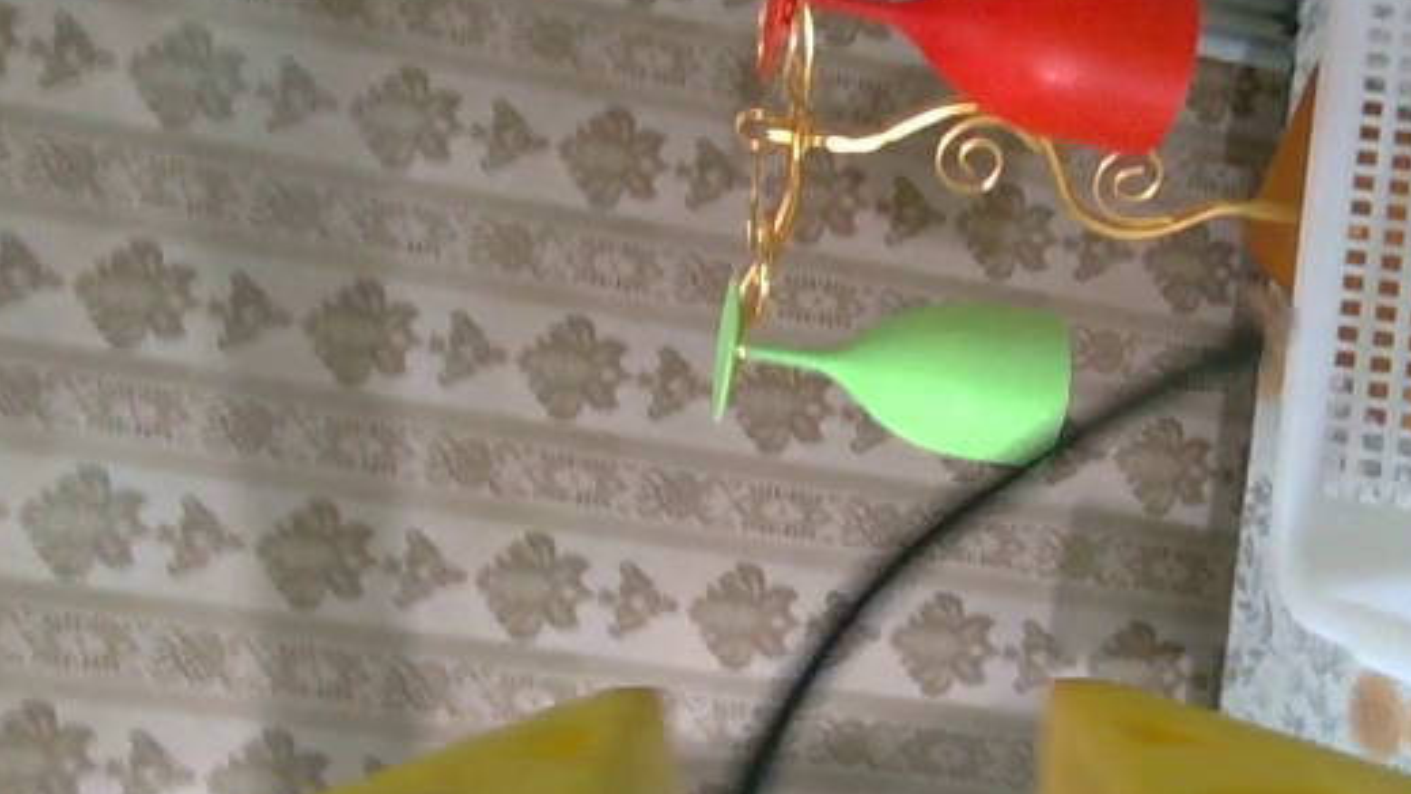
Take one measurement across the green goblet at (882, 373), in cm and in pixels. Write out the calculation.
Actual size ≈ 17.1 cm
Opposite edges: (717, 358), (1066, 390)
Size in the image = √((1066 - 717)² + (390 - 358)²) = 350 px
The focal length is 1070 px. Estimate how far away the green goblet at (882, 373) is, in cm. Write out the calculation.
Distance from the camera = focal length · actual size / size in the image = 1070 · 17.1 / 350 = 52.3 cm
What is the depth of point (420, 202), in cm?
68.2
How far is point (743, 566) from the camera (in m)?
0.69
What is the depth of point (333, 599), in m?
0.66
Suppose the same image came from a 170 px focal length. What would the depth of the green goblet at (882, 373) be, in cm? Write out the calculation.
Distance from the camera = focal length · actual size / size in the image = 170 · 17.1 / 350 = 8.3 cm
